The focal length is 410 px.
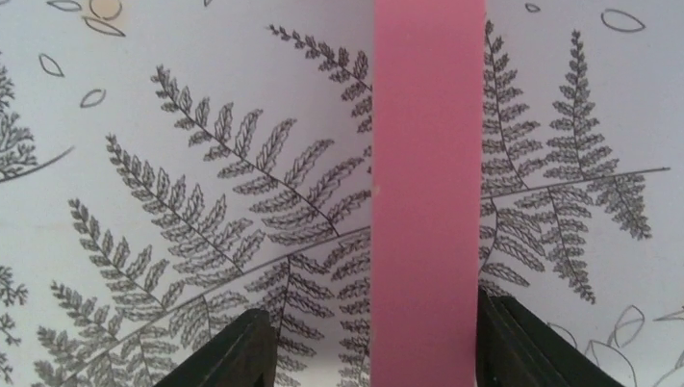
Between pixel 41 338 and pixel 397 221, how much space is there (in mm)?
94

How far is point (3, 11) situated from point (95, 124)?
1.31 inches

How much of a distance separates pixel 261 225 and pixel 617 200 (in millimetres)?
83

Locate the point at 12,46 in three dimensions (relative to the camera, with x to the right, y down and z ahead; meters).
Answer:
(-0.077, -0.034, 0.099)

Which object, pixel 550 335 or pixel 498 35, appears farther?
pixel 498 35

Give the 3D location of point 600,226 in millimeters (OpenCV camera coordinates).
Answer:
(60, 8, 92)

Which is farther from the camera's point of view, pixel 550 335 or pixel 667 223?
pixel 667 223

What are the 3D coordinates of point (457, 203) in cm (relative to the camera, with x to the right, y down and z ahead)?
(2.2, 0.2, 7.7)

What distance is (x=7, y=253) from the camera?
10.4 cm

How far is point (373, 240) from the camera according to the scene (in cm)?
8.0

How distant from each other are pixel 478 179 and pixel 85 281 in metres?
0.095

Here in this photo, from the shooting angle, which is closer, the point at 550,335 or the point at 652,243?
the point at 550,335

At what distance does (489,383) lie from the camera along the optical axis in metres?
0.085

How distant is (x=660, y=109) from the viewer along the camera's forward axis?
88mm

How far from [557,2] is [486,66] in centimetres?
2.1

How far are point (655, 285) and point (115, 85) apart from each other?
0.441 feet

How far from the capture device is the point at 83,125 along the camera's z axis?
0.100m

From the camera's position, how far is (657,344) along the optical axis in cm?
9.3

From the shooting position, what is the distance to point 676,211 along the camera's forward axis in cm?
9.0

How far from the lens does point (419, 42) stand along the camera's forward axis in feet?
0.247

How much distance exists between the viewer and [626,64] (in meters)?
0.088
